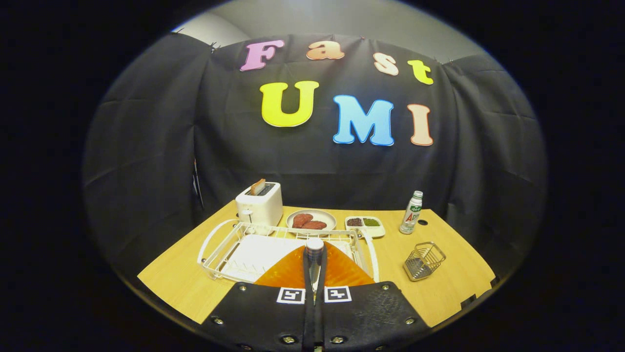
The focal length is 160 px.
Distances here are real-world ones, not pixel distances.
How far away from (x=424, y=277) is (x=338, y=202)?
649mm

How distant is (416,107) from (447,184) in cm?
61.6

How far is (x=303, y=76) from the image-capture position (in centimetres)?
69.2

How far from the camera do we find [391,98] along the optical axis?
726mm

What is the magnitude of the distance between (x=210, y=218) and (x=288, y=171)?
48.0 centimetres

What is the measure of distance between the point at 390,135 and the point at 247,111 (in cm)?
80.2

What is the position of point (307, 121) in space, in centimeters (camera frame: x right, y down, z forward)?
(-4.7, -35.7, 76.4)

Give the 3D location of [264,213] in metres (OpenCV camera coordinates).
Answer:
(-0.172, 0.116, 0.496)

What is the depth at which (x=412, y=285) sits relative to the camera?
27.7 centimetres

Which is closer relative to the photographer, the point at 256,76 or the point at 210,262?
the point at 210,262

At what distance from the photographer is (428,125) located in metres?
0.756

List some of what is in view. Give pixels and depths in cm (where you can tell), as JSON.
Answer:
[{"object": "metal spoon", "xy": [314, 261]}, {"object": "white two-part dish", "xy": [365, 224], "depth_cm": 62.6}, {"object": "small wire basket", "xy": [424, 260]}, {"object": "bottle", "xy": [411, 213], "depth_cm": 52.1}, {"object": "white toaster", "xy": [259, 205], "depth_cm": 47.9}, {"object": "orange ribbed plate", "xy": [288, 274]}]

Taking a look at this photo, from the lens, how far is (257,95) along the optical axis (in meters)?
0.709

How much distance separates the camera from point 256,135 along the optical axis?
77.2 centimetres

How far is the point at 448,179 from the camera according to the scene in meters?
0.809

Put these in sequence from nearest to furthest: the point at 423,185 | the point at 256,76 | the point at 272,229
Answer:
the point at 272,229, the point at 256,76, the point at 423,185

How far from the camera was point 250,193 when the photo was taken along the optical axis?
0.552 meters
